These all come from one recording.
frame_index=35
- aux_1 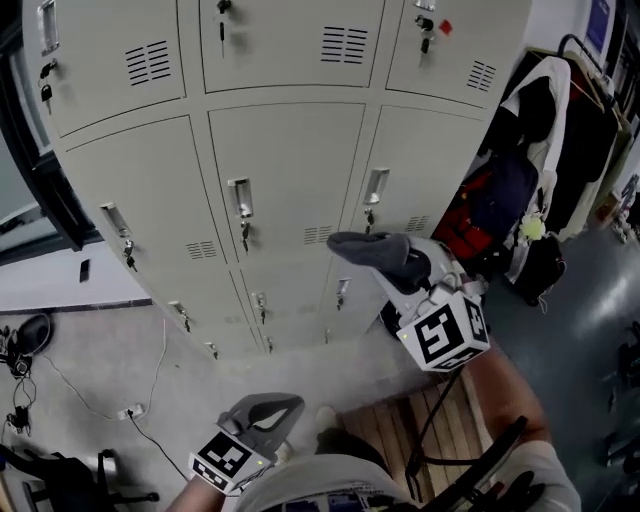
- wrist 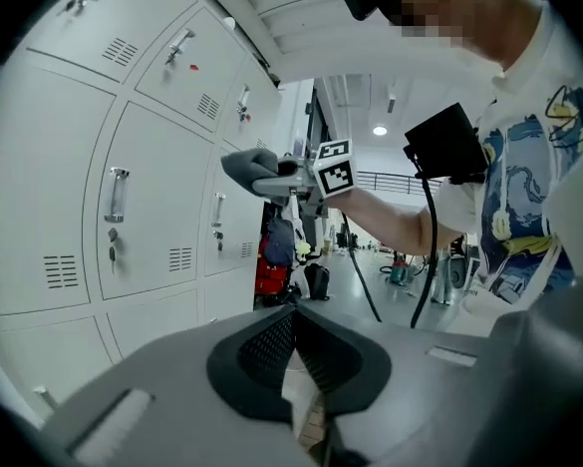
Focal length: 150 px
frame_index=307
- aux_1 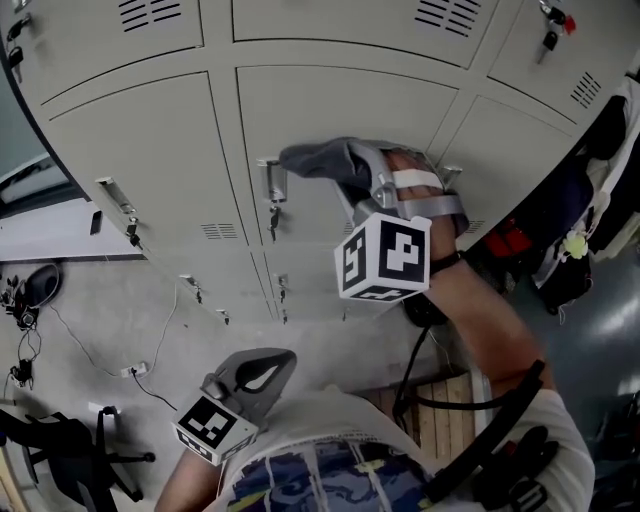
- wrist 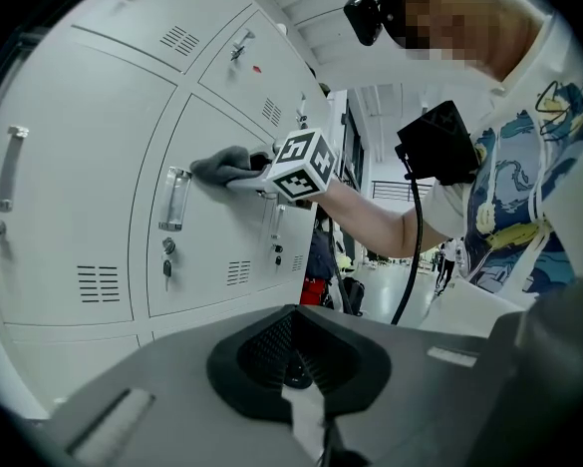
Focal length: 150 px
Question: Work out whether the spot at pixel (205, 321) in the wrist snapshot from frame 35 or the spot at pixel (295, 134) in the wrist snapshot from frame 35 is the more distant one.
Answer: spot at pixel (295, 134) in the wrist snapshot from frame 35

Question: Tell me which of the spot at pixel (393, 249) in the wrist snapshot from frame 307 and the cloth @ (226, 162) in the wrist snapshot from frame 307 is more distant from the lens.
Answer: spot at pixel (393, 249) in the wrist snapshot from frame 307

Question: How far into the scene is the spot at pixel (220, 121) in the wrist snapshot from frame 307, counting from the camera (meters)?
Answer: 0.25

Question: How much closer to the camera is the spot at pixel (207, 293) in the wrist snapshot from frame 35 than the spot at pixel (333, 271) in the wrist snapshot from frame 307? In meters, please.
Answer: 0.60

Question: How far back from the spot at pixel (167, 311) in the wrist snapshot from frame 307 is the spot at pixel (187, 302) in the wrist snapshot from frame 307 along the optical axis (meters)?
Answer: 0.03

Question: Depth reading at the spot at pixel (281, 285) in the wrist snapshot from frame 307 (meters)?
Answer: 0.53

